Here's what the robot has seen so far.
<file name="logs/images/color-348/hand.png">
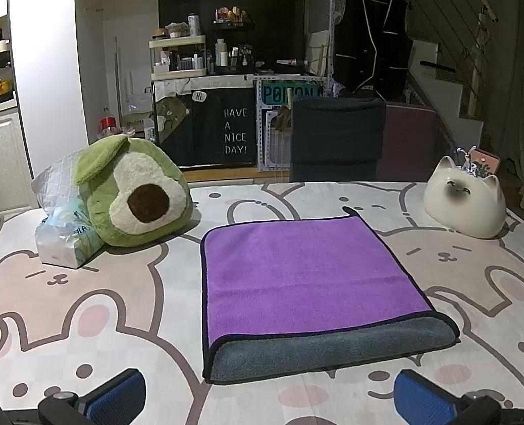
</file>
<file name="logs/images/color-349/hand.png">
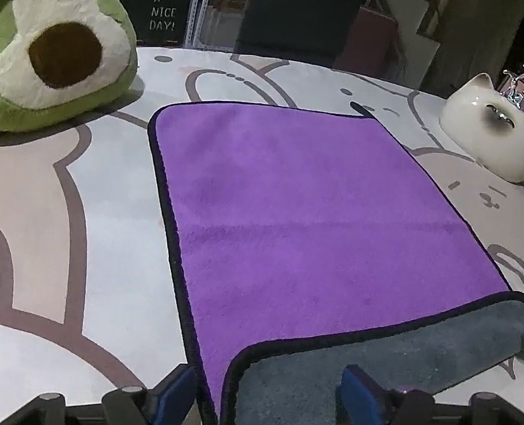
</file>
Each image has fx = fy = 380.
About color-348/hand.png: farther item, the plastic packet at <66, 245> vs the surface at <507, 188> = The surface at <507, 188>.
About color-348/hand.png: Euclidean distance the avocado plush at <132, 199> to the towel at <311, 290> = 0.30 metres.
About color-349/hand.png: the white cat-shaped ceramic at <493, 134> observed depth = 0.46 metres.
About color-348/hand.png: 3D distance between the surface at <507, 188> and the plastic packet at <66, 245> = 3.03 metres.
